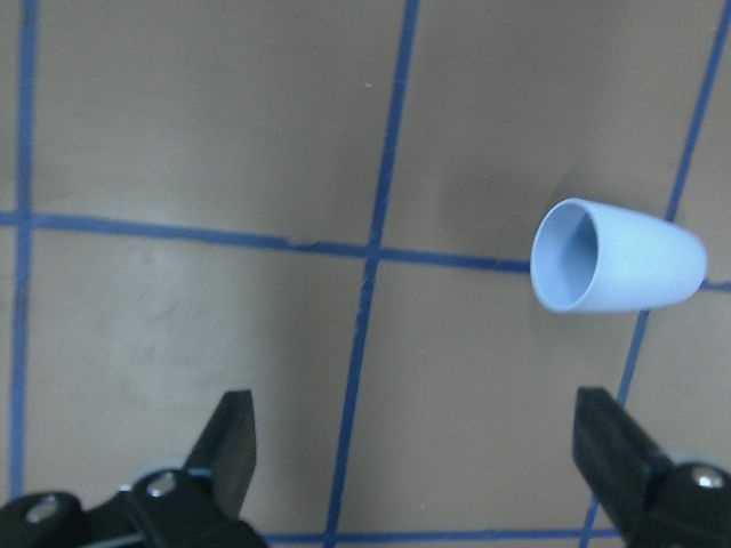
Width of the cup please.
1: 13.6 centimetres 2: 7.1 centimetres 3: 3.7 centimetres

2

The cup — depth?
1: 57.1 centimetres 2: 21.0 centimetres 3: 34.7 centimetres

3

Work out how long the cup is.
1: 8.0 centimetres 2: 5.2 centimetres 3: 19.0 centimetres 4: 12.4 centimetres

4

